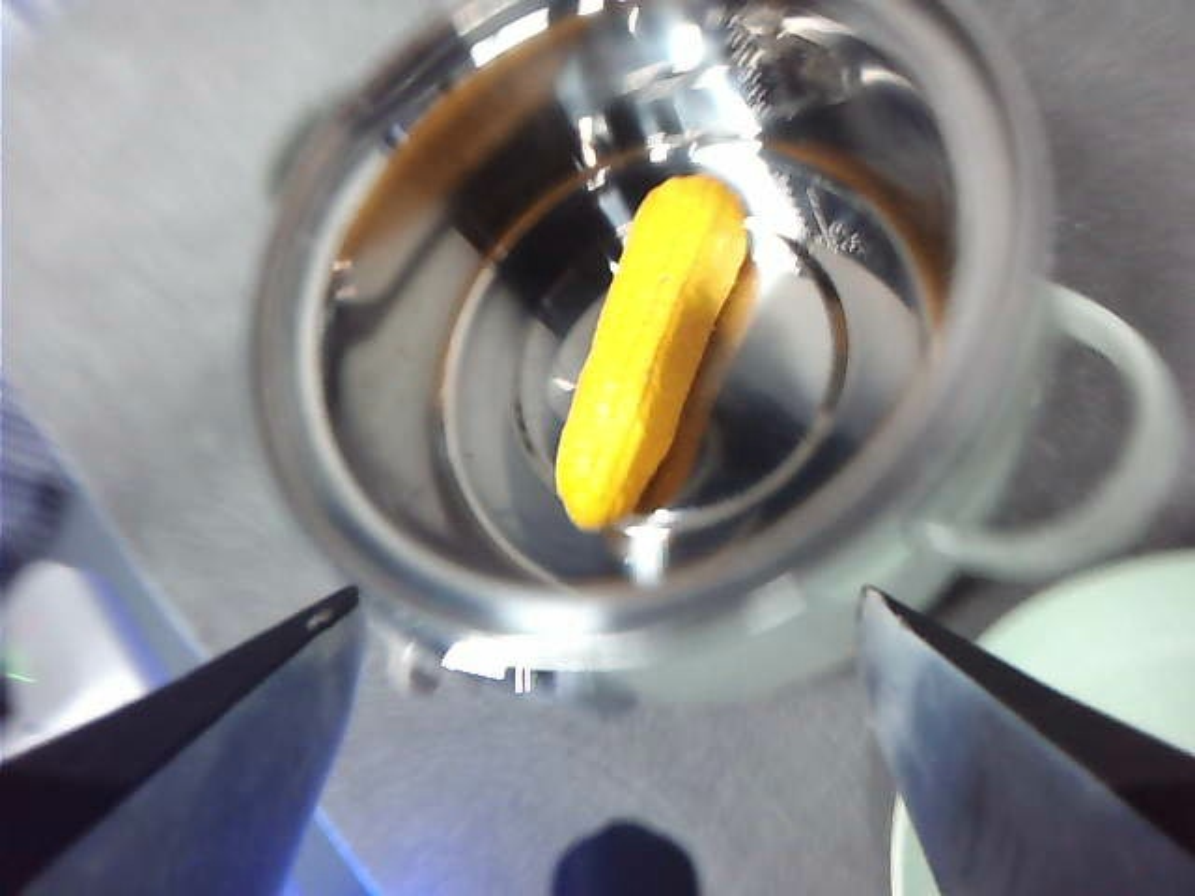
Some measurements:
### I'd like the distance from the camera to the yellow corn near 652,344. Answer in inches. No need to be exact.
11 inches, roughly.

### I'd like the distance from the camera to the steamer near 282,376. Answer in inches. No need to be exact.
10 inches, roughly.

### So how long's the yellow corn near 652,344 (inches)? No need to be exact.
Probably 5 inches.

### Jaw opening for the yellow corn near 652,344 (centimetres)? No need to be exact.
roughly 4 centimetres

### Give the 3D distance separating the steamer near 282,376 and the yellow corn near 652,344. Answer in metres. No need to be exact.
Estimated: 0.12 metres.

